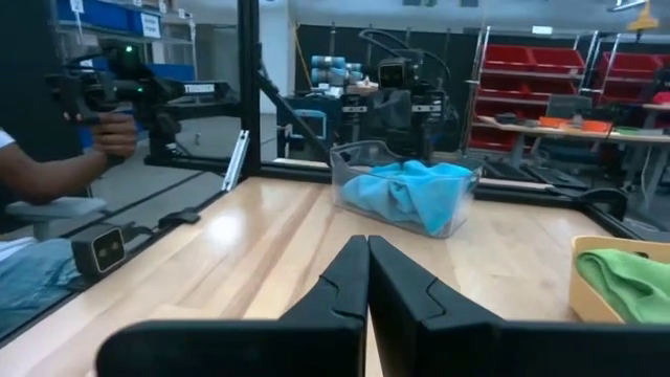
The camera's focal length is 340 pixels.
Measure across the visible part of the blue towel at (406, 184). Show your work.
Physical span ≈ 11.4 cm
Endpoints: (393, 222), (414, 161)
Span in the image = √((414 - 393)² + (222 - 161)²) = 65 px
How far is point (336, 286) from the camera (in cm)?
7.0
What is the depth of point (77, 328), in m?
0.316
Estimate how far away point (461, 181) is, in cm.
51.0
